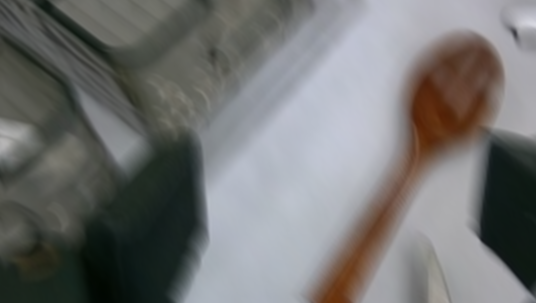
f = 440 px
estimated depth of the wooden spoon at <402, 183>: 198 millimetres
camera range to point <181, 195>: 86 millimetres
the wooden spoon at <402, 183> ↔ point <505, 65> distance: 103 millimetres
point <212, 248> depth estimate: 190 millimetres
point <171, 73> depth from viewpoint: 154 millimetres
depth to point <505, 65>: 234 millimetres
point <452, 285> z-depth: 190 millimetres
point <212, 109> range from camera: 213 millimetres
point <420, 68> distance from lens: 215 millimetres
